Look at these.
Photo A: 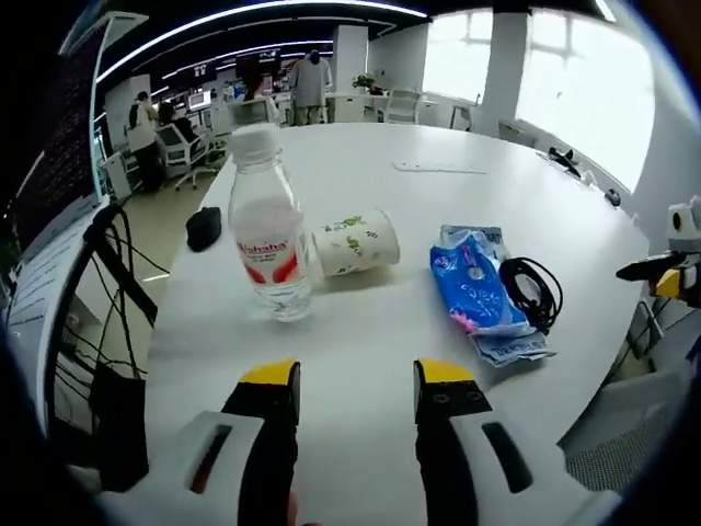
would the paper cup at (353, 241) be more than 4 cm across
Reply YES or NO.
YES.
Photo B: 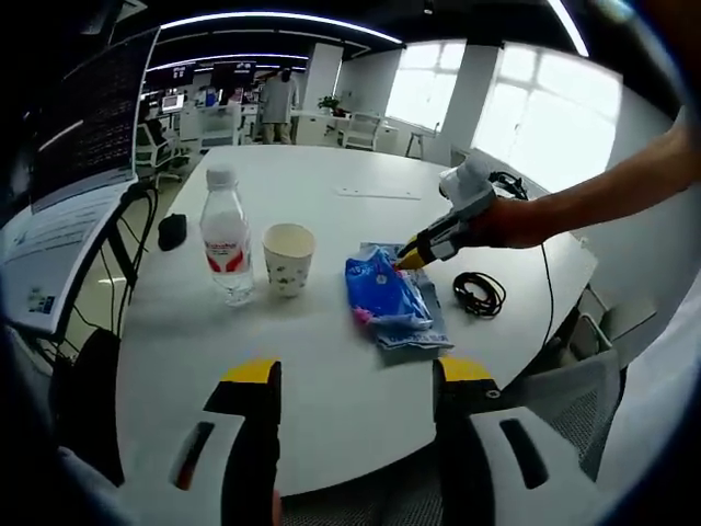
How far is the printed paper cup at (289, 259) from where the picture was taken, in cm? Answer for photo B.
Approx. 25.4 cm.
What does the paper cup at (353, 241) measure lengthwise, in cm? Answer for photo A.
Approx. 8.3 cm.
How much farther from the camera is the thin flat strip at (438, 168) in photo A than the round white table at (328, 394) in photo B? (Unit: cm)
32.3 cm.
